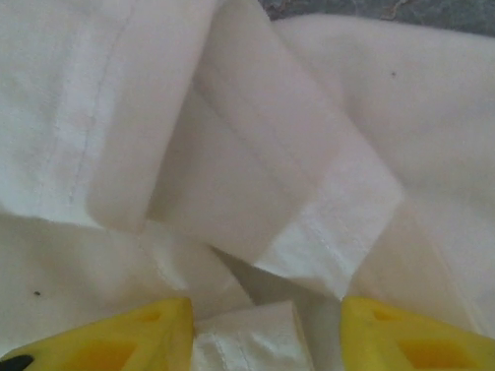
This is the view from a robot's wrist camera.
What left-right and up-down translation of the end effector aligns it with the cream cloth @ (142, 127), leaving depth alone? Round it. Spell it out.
left two centimetres, then up five centimetres
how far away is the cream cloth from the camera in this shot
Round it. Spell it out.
eight centimetres
